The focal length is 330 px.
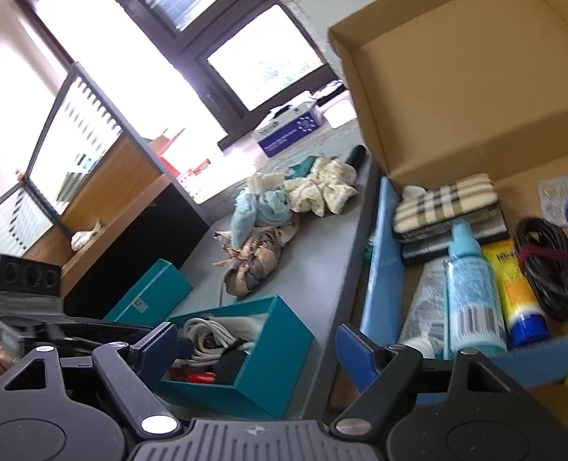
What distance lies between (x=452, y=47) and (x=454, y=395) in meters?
0.428

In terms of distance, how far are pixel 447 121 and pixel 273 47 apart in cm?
128.4

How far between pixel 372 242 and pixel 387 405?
0.303m

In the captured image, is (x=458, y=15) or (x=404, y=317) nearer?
(x=404, y=317)

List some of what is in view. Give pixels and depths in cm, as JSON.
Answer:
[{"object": "teal box", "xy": [262, 352], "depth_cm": 21.8}, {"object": "grey desk", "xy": [313, 254], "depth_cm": 37.3}]

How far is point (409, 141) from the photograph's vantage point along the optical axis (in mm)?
352

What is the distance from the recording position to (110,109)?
24.29 inches

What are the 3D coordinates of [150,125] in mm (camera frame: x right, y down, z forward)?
(-807, -655, 1845)

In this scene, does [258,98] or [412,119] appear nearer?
[412,119]

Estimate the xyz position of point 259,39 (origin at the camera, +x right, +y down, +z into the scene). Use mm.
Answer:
(-98, -890, 1354)

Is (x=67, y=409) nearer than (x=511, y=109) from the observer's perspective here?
Yes

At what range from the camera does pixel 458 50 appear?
1.087 ft

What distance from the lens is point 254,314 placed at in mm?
277

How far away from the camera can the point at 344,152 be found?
573mm

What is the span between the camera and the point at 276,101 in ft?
4.959

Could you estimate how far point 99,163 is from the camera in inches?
28.88

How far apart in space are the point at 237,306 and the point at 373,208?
0.226 metres

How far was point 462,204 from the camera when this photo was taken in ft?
0.848
